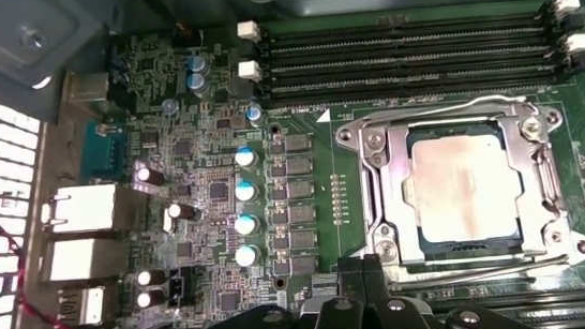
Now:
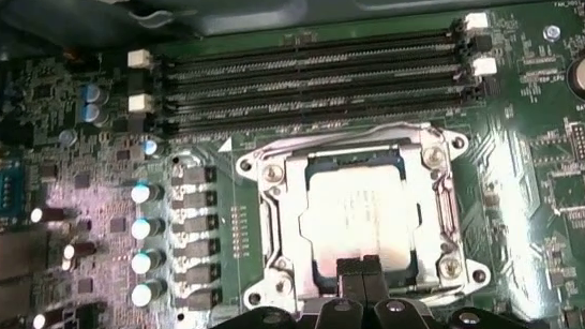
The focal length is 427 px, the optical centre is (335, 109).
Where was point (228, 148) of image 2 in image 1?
[327, 119]
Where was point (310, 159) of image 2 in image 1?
[410, 128]
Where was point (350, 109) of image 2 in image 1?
[446, 84]
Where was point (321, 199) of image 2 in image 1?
[424, 167]
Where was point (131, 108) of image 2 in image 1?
[241, 74]
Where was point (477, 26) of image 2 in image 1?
[570, 5]
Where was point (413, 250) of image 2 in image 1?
[517, 217]
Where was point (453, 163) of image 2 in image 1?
[550, 136]
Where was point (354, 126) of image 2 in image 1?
[449, 101]
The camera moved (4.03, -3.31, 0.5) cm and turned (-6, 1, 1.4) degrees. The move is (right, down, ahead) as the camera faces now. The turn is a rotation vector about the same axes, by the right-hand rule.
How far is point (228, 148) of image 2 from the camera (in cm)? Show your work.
Match in image 1: (327, 119)
Lens distortion: small
Corrected for the turn = (327, 119) rotated by (6, -1, -1.4) degrees = (319, 74)
Parallax in x = 319 - 228 = 91 px
Pixels from centre = 319 - 335 = -16 px
Depth = (focal length · move right - pixels from centre · move ahead) / parallax = (427 · 4.03 - (-16) · 0.5) / 91 = (1720.81 - (-8)) / 91 = 1728.81 / 91 = 19.0 cm
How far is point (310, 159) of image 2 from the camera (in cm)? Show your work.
Match in image 1: (410, 128)
Lens distortion: small
Corrected for the turn = (410, 128) rotated by (6, -1, -1.4) degrees = (402, 82)
Parallax in x = 402 - 310 = 92 px
Pixels from centre = 402 - 335 = 67 px
Depth = (focal length · move right - pixels from centre · move ahead) / parallax = (427 · 4.03 - 67 · 0.5) / 92 = (1720.81 - 33.5) / 92 = 1687.31 / 92 = 18.3 cm
